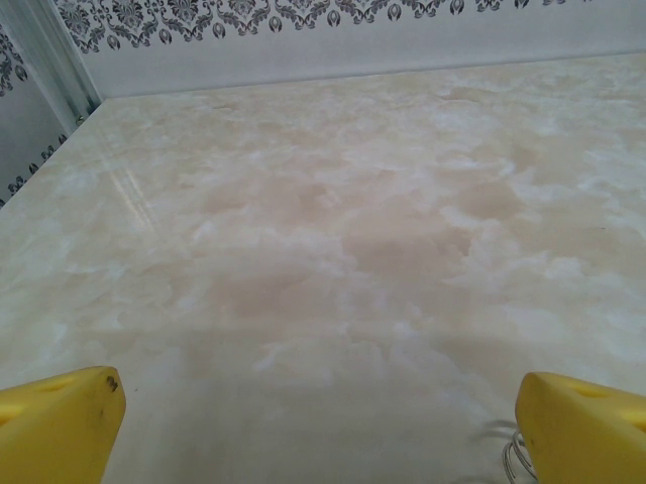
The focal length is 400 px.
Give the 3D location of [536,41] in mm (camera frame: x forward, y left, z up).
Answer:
(385, -216, 200)

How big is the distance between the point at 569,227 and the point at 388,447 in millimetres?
158

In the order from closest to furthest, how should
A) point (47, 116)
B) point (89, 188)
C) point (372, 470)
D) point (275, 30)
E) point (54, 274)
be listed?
point (372, 470) < point (54, 274) < point (89, 188) < point (275, 30) < point (47, 116)

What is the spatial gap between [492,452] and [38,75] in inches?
20.71

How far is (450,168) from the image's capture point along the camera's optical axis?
10.58 inches

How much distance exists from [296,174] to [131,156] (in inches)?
5.95

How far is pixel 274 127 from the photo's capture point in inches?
13.35

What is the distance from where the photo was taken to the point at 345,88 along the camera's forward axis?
37.5 cm

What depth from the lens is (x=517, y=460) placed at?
142 mm

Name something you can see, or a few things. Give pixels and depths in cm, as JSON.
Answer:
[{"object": "metal post", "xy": [45, 45], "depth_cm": 41.6}, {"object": "back wall", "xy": [353, 55], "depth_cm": 41.2}]

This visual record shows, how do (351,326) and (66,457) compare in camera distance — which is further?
(351,326)

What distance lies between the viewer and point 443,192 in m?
0.252

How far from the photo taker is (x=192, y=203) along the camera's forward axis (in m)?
0.277

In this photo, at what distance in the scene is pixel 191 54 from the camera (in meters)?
0.429

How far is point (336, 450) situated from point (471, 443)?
0.168 ft

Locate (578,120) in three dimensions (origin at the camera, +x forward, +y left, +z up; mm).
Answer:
(292, -195, 93)

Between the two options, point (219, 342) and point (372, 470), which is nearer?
point (372, 470)

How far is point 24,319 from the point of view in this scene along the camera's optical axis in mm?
219
